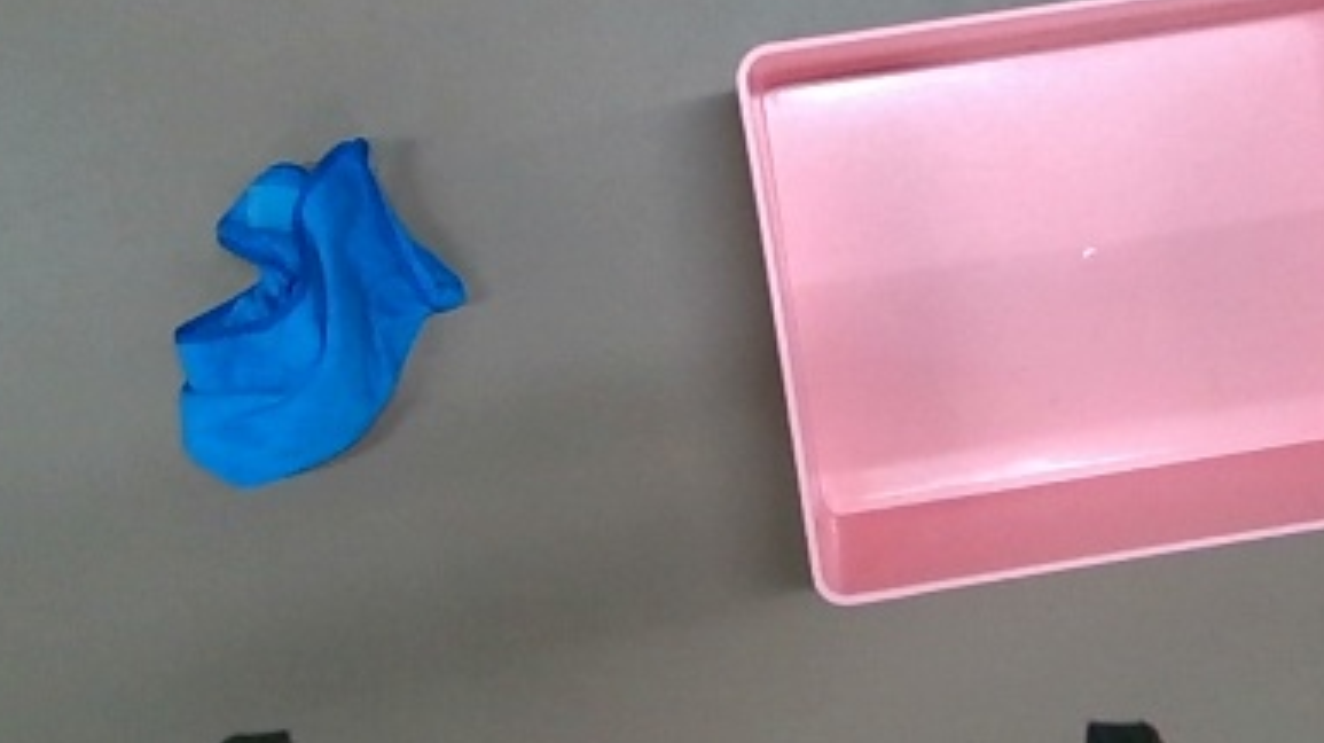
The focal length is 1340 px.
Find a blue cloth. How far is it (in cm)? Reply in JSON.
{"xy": [297, 362], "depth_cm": 62.6}
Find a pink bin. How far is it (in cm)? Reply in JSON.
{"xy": [1143, 276], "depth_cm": 65.3}
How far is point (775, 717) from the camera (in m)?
0.673
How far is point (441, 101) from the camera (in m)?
0.643
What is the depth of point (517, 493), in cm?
66.2
